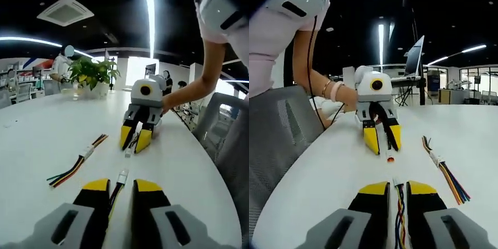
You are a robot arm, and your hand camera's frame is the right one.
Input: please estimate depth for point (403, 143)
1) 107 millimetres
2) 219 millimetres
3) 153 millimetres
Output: 2
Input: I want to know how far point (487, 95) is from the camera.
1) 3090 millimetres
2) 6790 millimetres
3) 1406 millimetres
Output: 1
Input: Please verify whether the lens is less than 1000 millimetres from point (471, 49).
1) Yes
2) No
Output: 2
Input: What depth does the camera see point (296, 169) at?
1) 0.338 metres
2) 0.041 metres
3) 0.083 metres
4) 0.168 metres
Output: 4
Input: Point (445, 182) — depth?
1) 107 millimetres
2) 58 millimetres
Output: 1
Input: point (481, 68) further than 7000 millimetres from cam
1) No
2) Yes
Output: 1
